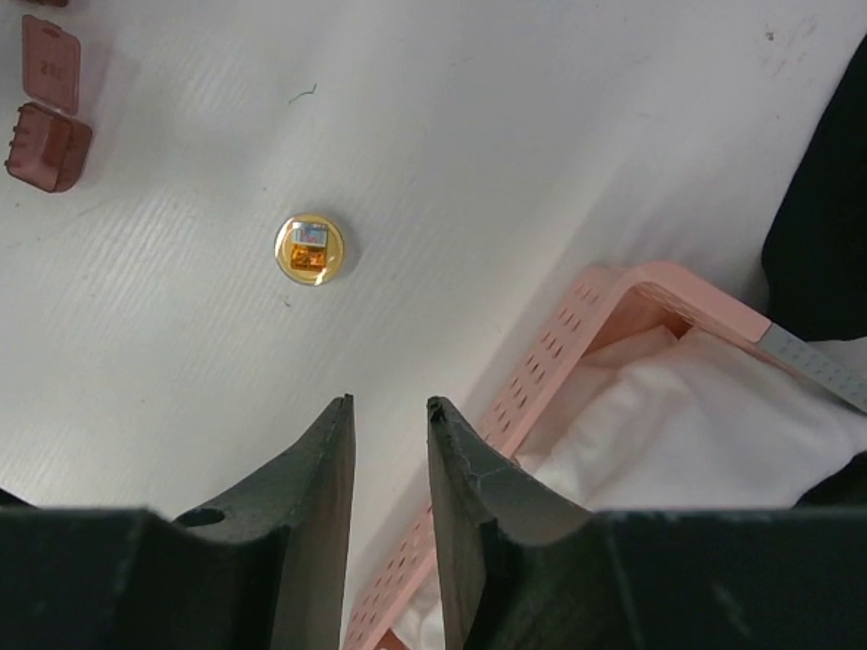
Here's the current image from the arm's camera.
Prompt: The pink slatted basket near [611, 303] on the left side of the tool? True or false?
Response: false

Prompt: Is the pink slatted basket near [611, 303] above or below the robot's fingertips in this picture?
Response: above

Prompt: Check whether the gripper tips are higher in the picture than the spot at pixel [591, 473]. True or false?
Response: true

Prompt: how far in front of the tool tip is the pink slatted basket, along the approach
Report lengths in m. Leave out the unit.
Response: 0.082

